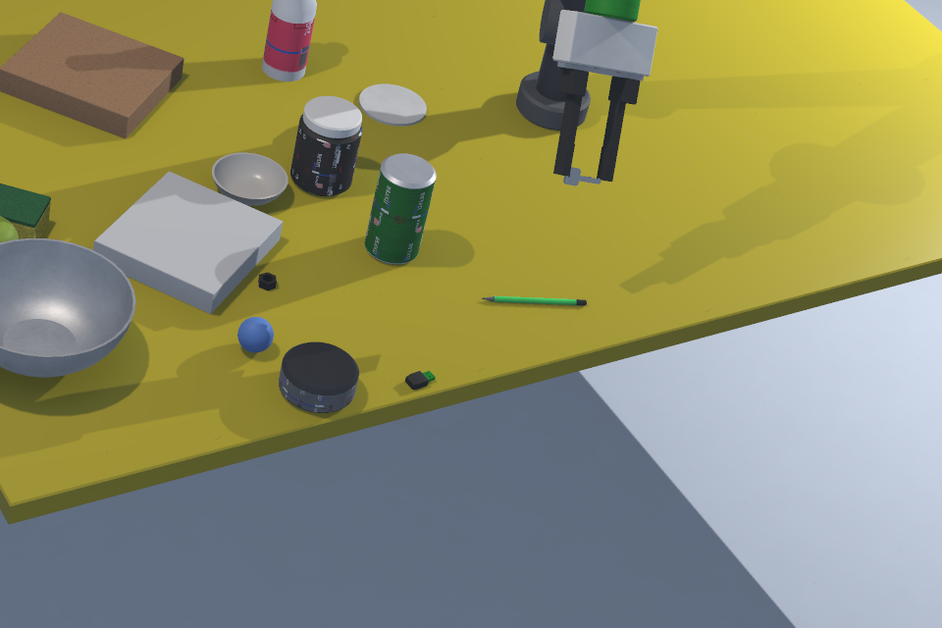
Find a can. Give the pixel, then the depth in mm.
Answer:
[399,208], 2361 mm

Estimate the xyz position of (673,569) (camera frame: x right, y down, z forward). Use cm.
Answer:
(30.5, 38.5, 304.8)

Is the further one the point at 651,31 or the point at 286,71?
the point at 286,71

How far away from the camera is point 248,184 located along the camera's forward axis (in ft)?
8.118

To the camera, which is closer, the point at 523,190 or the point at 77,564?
the point at 523,190

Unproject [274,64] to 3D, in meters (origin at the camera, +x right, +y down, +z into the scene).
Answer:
(-0.258, -0.327, 2.654)

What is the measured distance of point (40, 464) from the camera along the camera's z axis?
205.5 cm

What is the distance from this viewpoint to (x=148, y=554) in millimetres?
2860

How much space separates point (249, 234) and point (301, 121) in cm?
17.8

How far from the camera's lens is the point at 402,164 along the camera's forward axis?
7.769ft

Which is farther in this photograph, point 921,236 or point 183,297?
point 921,236

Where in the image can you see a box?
(91,75)

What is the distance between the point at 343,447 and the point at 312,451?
5.1 cm

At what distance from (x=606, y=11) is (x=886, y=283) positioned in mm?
586

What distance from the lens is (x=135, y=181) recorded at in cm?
244.2

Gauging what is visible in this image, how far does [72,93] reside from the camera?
8.182 ft

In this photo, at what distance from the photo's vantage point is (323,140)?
95.87 inches

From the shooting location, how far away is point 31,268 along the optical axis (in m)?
2.222

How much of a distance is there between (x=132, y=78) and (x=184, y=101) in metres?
0.077
